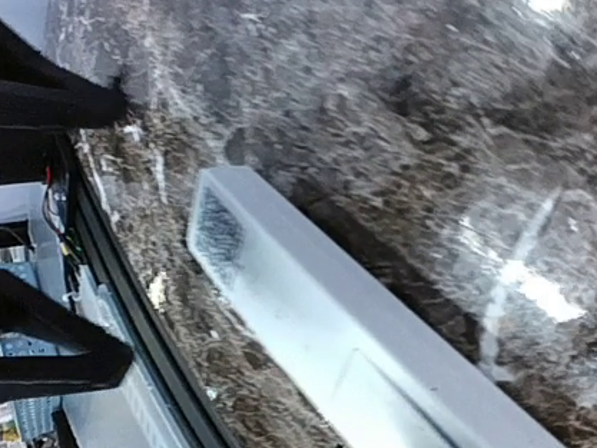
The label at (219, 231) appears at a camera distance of 6 in.
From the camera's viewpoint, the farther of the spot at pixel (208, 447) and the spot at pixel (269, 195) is the spot at pixel (208, 447).
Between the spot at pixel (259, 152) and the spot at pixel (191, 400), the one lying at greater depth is the spot at pixel (191, 400).
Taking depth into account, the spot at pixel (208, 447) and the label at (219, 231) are 6 in apart.
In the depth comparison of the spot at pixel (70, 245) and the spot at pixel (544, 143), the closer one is the spot at pixel (544, 143).
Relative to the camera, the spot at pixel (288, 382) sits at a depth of 7 in.
